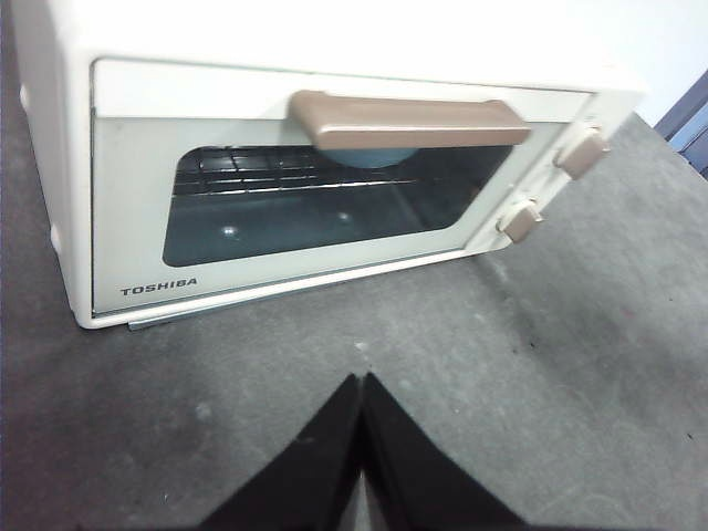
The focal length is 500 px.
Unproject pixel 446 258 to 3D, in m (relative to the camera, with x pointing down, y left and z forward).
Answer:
(-0.007, -0.074, 0.443)

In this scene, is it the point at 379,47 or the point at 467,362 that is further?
the point at 467,362

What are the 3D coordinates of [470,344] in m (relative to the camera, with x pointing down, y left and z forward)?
(0.067, -0.093, 0.431)

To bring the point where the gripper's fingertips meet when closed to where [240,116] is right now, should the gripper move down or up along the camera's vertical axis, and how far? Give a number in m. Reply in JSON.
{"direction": "up", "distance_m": 0.092}

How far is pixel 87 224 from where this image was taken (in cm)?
22.4

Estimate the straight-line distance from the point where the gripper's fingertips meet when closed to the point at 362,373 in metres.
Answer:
0.253

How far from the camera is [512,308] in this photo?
48.0 cm

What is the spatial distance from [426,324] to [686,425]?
270 millimetres

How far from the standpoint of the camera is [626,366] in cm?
49.0

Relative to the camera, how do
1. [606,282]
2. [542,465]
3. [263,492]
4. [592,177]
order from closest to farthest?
[263,492] → [542,465] → [606,282] → [592,177]

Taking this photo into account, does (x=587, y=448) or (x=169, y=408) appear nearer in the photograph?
(x=169, y=408)

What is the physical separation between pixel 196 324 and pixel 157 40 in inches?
8.33

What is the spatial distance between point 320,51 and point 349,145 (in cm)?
4.0

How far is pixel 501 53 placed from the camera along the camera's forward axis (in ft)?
0.931

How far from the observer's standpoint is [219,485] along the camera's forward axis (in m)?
0.287

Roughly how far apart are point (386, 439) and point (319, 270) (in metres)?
0.278

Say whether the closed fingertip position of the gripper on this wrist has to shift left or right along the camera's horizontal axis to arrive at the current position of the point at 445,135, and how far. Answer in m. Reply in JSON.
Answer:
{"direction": "right", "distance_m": 0.039}

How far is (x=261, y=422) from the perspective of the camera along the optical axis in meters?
0.320

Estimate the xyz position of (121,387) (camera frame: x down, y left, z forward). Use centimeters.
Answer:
(7.2, 14.3, 30.0)

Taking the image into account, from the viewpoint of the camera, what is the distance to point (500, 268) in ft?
1.681

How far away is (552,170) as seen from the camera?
1.282 ft

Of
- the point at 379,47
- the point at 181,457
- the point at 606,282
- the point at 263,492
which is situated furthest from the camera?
the point at 606,282

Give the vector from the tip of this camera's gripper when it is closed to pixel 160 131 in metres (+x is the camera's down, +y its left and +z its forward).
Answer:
(-0.084, 0.081, 0.078)

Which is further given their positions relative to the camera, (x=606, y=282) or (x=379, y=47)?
(x=606, y=282)

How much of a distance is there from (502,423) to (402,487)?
34.7 centimetres

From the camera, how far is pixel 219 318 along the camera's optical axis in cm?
35.4
